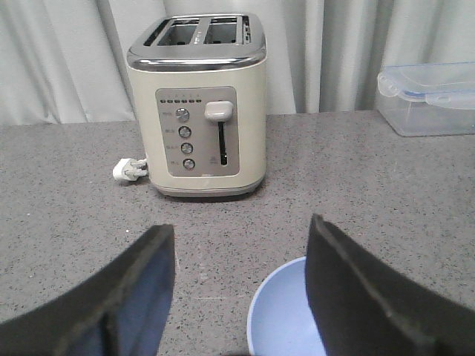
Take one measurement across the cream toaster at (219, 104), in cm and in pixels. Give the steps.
Real span ≈ 14.1 cm
Edge pixels: (135, 107), (265, 103)
Span in pixels = √((265 - 135)² + (107 - 103)²) = 130 px
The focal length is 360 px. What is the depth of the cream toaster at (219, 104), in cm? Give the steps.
Distance from the camera = focal length · real span / span in pixels = 360 · 14.1 / 130 = 39.0 cm
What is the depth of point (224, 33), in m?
0.526
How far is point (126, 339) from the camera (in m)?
0.078
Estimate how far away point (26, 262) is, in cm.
38.6
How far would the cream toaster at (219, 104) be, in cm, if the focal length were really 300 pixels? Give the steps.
Distance from the camera = focal length · real span / span in pixels = 300 · 14.1 / 130 = 32.5 cm
